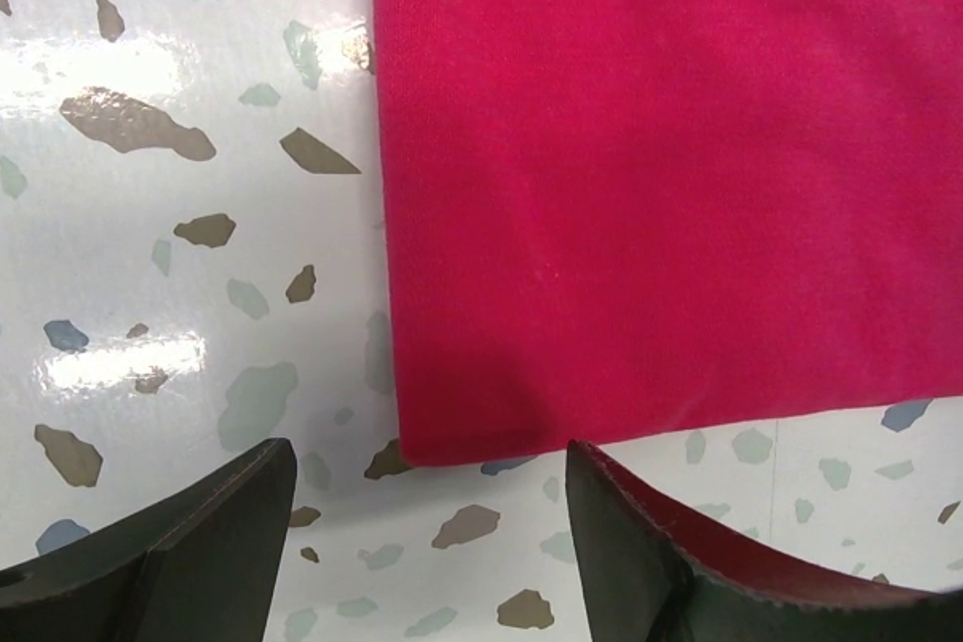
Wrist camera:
Input: Based on this wrist cam shot, is the fabric at column 673, row 187 left of where the TCP is now? Write 1 for yes and 0 for no.
Output: 0
Input: From the camera, how far is the fabric at column 673, row 187? Report lengths in millimetres.
Output: 160mm
